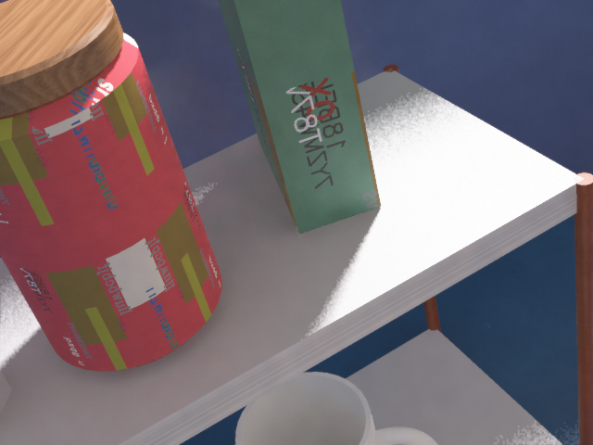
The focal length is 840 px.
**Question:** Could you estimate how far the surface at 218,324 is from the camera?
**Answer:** About 37.5 centimeters.

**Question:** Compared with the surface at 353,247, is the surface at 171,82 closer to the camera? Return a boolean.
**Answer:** False

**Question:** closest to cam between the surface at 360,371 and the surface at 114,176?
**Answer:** The surface at 114,176.

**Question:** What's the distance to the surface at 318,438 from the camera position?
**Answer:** About 55.0 centimeters.

